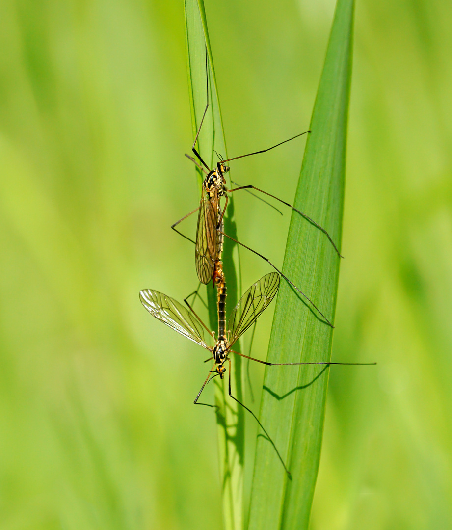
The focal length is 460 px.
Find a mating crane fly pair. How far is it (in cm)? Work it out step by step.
Position in the image: (216, 273)
Edges: (206, 60), (289, 476)
Span in pixels = √((289 - 206)² + (476 - 60)²) = 424 px
True span ≈ 5.9 cm
Depth = focal length · true span / span in pixels = 460 · 5.9 / 424 = 6.4 cm
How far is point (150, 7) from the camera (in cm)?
6.9
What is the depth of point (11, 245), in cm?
7.4
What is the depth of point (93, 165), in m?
0.073
